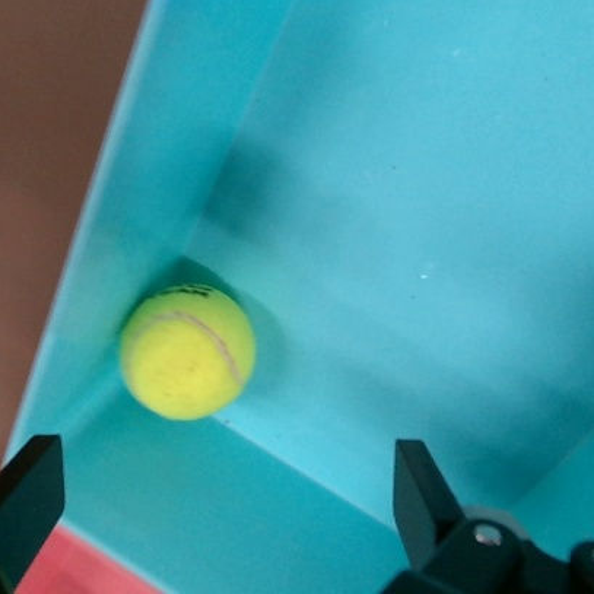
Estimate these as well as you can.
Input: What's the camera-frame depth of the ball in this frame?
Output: about 10.3 in
